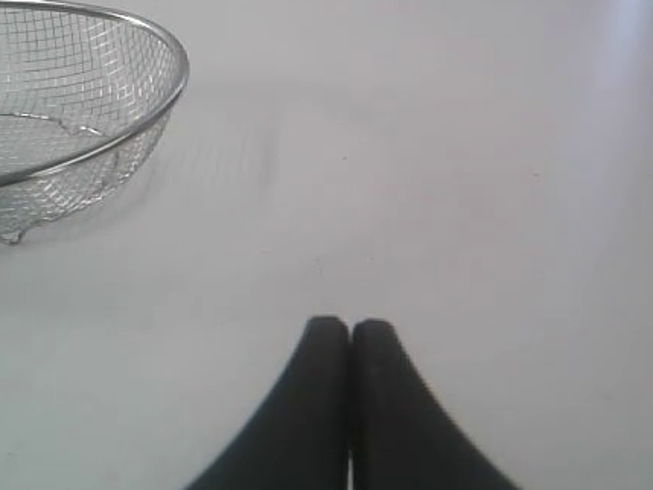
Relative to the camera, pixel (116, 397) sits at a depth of 12.4 inches.
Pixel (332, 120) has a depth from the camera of 18.6 inches.
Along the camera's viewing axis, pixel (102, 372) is 12.8 inches out.
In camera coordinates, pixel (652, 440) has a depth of 11.2 inches.
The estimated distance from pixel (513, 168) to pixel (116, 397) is 9.6 inches.
